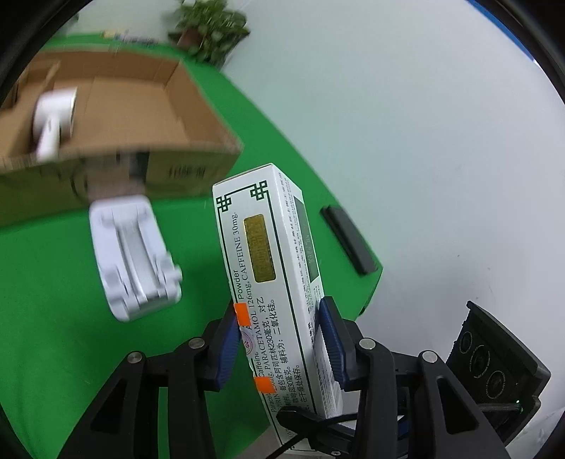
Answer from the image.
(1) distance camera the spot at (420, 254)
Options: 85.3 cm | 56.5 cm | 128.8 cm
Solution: 56.5 cm
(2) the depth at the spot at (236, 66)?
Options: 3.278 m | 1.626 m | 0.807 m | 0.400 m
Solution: 0.807 m
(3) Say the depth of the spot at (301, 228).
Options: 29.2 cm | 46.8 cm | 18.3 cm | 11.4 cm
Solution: 11.4 cm
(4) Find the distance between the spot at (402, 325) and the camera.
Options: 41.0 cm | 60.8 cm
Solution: 60.8 cm
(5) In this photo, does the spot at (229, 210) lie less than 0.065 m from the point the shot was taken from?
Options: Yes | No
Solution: No
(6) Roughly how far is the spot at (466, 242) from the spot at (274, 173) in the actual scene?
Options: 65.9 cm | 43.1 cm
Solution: 65.9 cm
